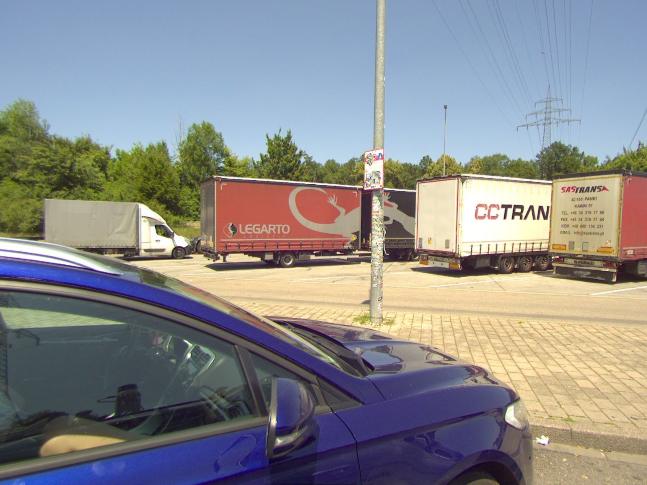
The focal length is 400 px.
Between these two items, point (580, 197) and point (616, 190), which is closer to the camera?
point (616, 190)

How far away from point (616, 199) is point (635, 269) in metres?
3.16

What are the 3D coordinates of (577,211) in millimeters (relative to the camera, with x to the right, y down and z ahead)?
(9777, -1151, 15323)

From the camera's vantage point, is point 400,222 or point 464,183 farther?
point 400,222

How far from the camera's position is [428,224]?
17127mm

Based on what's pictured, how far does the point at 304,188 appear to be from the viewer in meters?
19.4

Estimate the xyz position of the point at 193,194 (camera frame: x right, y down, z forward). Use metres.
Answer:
(-13.29, -4.69, 40.60)

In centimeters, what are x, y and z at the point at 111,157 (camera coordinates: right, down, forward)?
(-2475, -958, 4649)

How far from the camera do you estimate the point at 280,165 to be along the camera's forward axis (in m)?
44.0

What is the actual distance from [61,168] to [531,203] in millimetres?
37670

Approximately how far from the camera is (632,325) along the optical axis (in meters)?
6.38

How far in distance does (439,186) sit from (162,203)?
1006 inches

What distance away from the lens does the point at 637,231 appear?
15.1 m

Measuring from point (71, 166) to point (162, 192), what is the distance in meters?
10.2

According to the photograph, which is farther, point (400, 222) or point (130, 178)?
point (130, 178)

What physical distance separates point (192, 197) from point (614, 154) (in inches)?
1645

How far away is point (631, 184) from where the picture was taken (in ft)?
48.0

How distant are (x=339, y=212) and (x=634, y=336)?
51.0ft

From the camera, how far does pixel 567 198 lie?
15662mm

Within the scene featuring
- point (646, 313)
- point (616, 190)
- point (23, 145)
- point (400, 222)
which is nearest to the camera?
point (646, 313)

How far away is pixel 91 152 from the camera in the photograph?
4339cm

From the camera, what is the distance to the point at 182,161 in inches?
1777

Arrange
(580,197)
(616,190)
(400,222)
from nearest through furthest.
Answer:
(616,190) → (580,197) → (400,222)
